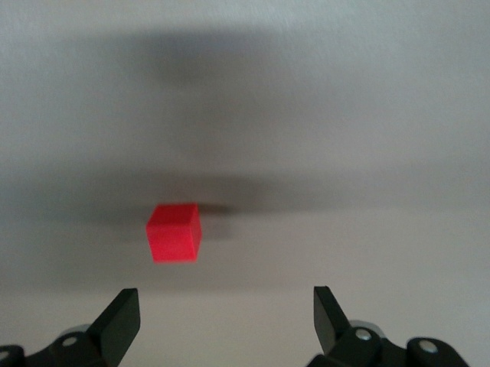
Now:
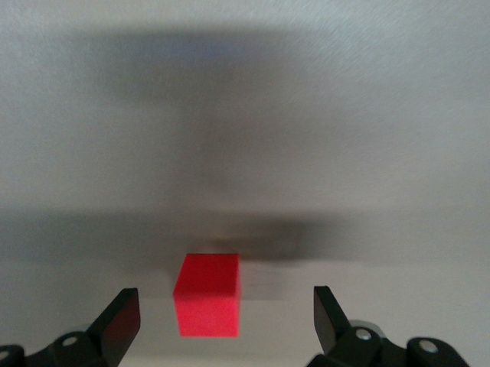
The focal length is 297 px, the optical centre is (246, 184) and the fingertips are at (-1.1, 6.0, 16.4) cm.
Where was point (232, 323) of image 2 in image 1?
[192, 250]
